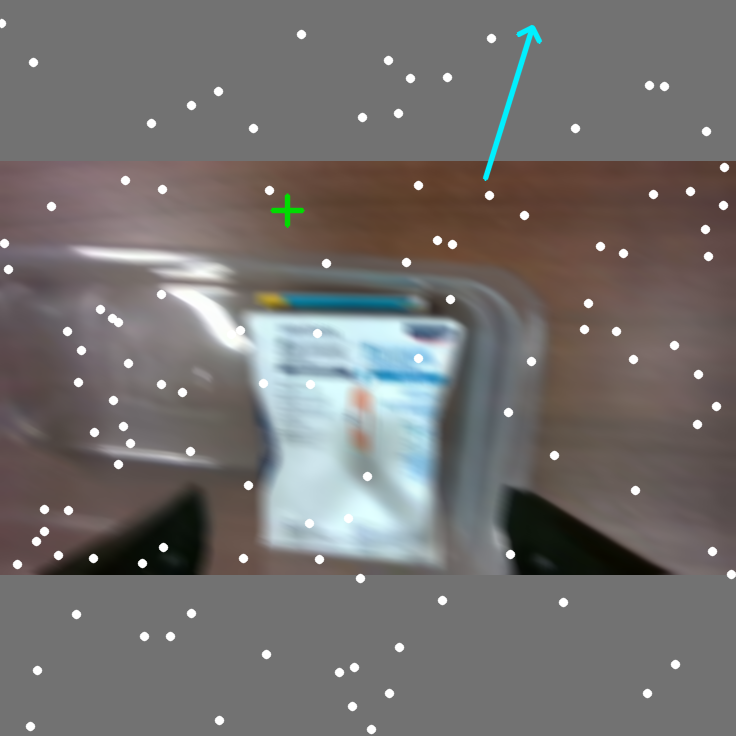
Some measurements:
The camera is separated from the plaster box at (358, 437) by 0.14 m.
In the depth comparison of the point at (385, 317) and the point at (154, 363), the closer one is the point at (385, 317).
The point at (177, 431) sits 0.24 m from the camera.
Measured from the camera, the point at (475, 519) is 0.23 m away.
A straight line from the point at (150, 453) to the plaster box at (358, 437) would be 0.17 m long.
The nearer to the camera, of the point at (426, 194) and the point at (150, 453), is the point at (426, 194).
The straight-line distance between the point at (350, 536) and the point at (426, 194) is 0.17 m.
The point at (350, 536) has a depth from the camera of 0.16 m.
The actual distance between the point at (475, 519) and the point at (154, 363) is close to 0.22 m.
